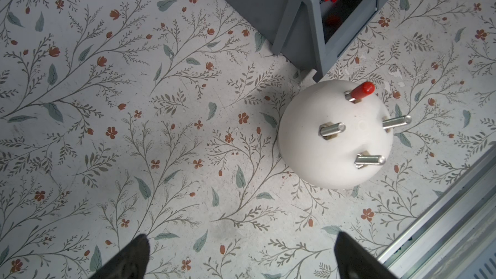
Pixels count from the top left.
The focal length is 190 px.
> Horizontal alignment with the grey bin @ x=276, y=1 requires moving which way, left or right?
For the grey bin, it's right.
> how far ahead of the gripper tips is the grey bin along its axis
Looks like 8.1 inches.
